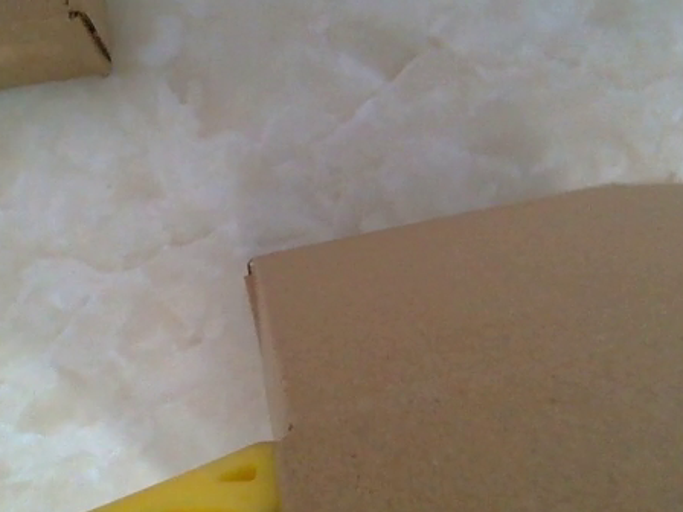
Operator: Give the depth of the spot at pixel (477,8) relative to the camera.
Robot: around 28.9 centimeters
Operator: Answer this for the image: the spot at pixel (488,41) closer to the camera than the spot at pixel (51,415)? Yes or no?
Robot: no
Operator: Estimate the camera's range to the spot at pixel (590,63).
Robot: around 29.6 centimeters
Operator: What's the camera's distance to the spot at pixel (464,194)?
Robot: around 28.2 centimeters
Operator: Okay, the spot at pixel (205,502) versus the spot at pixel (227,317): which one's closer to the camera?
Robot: the spot at pixel (205,502)
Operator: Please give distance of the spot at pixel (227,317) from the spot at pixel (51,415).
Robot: around 8.7 centimeters
